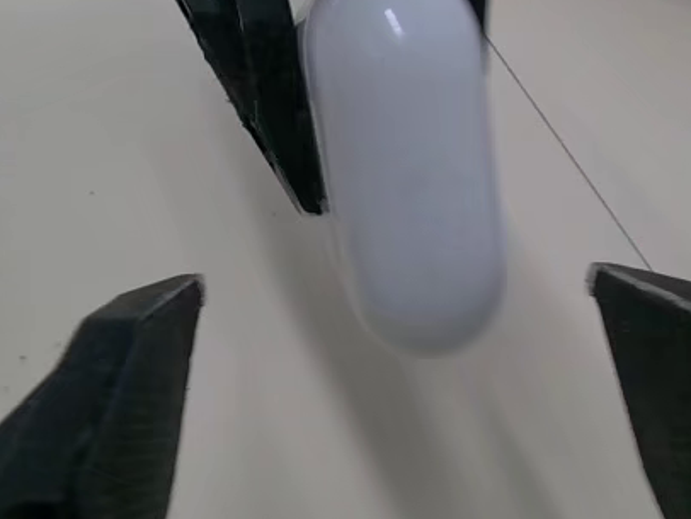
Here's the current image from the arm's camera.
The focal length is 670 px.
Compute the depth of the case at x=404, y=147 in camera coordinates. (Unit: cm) Roughly 8.5 cm.
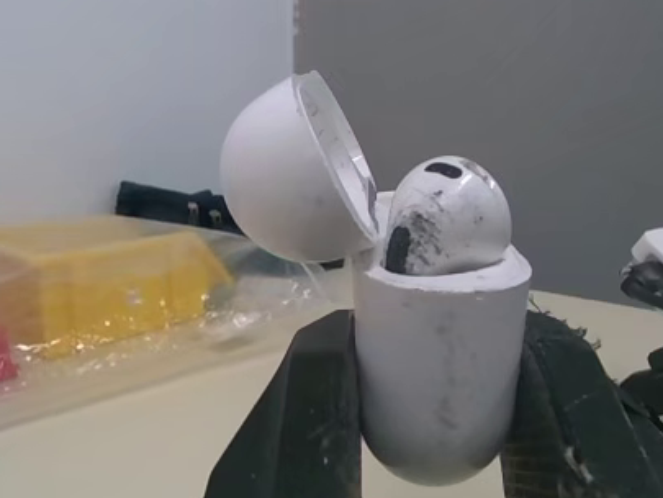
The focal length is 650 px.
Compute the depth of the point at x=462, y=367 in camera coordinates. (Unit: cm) Roughly 7.0 cm.
